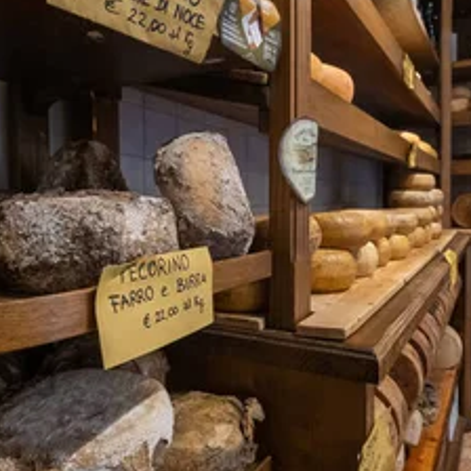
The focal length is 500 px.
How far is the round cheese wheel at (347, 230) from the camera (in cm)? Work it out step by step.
Opposite edges: (320, 226), (373, 226)
Physical span: about 10.8 cm
Span in the image = 373 - 320 = 53 px
Distance = focal length * physical span / span in the image = 500 * 10.8 / 53 = 101.9 cm
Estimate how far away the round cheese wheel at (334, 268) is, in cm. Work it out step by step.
Opposite edges: (310, 271), (357, 271)
Physical span: about 8.8 cm
Span in the image = 357 - 310 = 47 px
Distance = focal length * physical span / span in the image = 500 * 8.8 / 47 = 93.6 cm
